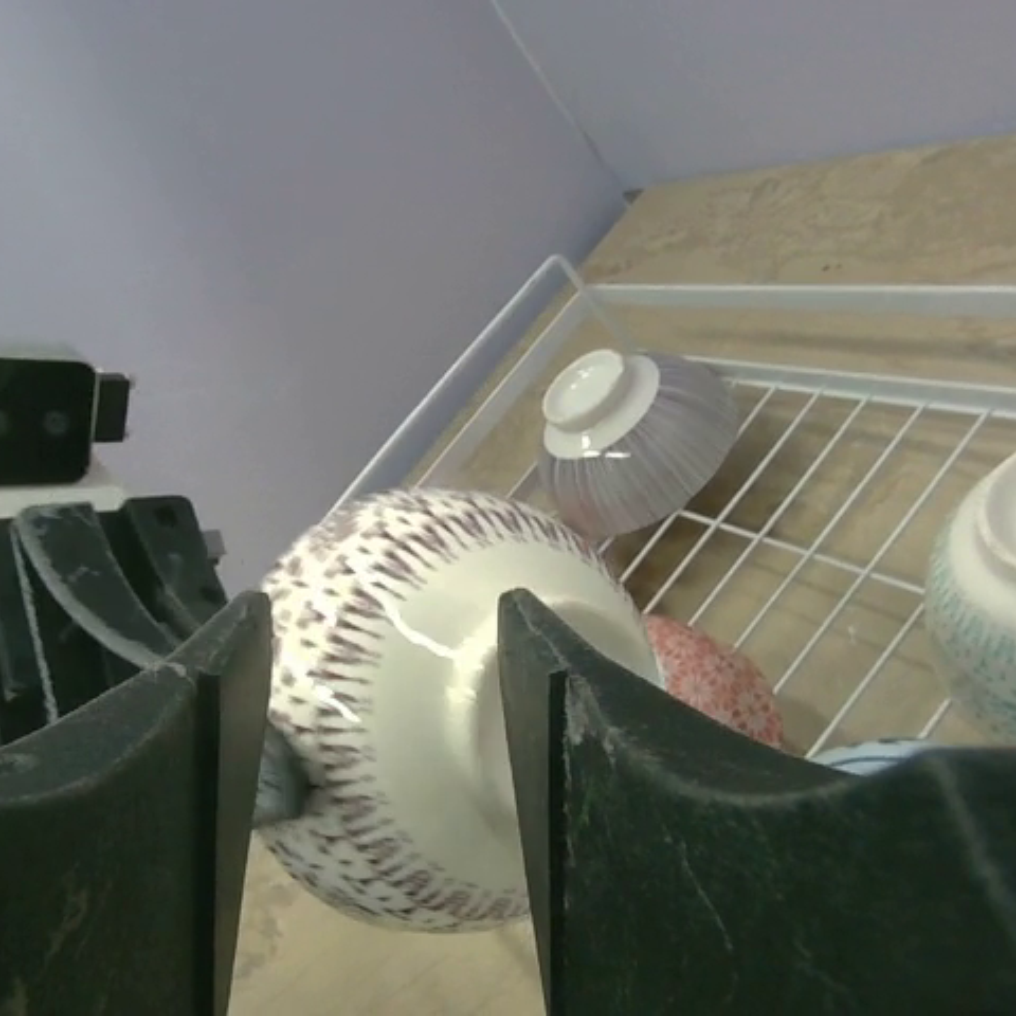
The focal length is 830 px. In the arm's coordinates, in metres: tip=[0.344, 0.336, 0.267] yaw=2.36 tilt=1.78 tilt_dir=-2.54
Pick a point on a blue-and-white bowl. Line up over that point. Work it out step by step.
Blue-and-white bowl: pixel (991, 576)
Spot straight below the gripper: (488, 696)
Offset right in the image ≈ 0.097 m
Offset up in the image ≈ 0.068 m
Image right, in the arm's axes = (cos(yaw), sin(yaw)) = (cos(2.36), sin(2.36)) = (-0.710, 0.704)
Image up, in the arm's axes = (-sin(yaw), cos(yaw)) = (-0.704, -0.710)
Move = offset right · image right + offset up · image up = 0.097 · (-0.710, 0.704) + 0.068 · (-0.704, -0.710) = (-0.117, 0.020) m
Target = tip + move = (0.344, 0.336) + (-0.117, 0.020) = (0.227, 0.356) m
Length of the move = √((-0.117)² + 0.020²) = 0.119 m
Lined up before moving (within 0.02 m)? 0.119 ≥ 0.02, so no
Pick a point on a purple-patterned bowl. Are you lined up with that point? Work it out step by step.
Purple-patterned bowl: pixel (384, 703)
Spot straight below the gripper: (488, 696)
Offset right in the image ≈ -0.019 m
Offset up in the image ≈ 0.002 m
Image right, in the arm's axes = (cos(yaw), sin(yaw)) = (cos(2.36), sin(2.36)) = (-0.710, 0.704)
Image up, in the arm's axes = (-sin(yaw), cos(yaw)) = (-0.704, -0.710)
Move = offset right · image right + offset up · image up = -0.019 · (-0.710, 0.704) + 0.002 · (-0.704, -0.710) = (0.012, -0.015) m
Target = tip + move = (0.344, 0.336) + (0.012, -0.015) = (0.356, 0.321) m
Length of the move = √(0.012² + (-0.015)²) = 0.019 m
Lined up (within 0.02 m)? 0.019 < 0.02, so yes
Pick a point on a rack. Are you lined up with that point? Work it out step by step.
Rack: pixel (792, 559)
Spot straight below the gripper: (488, 696)
Offset right in the image ≈ 0.050 m
Offset up in the image ≈ 0.206 m
Image right, in the arm's axes = (cos(yaw), sin(yaw)) = (cos(2.36), sin(2.36)) = (-0.710, 0.704)
Image up, in the arm's axes = (-sin(yaw), cos(yaw)) = (-0.704, -0.710)
Move = offset right · image right + offset up · image up = 0.050 · (-0.710, 0.704) + 0.206 · (-0.704, -0.710) = (-0.181, -0.111) m
Target = tip + move = (0.344, 0.336) + (-0.181, -0.111) = (0.163, 0.225) m
Length of the move = √((-0.181)² + (-0.111)²) = 0.212 m
Lined up (within 0.02 m)? 0.212 ≥ 0.02, so no
